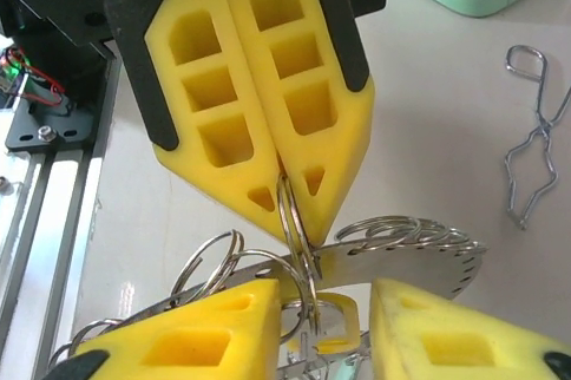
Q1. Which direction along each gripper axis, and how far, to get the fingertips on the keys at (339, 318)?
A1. Right: 0.004m, down: 0.024m, forward: 0.018m.

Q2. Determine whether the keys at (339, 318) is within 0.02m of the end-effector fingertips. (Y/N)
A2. N.

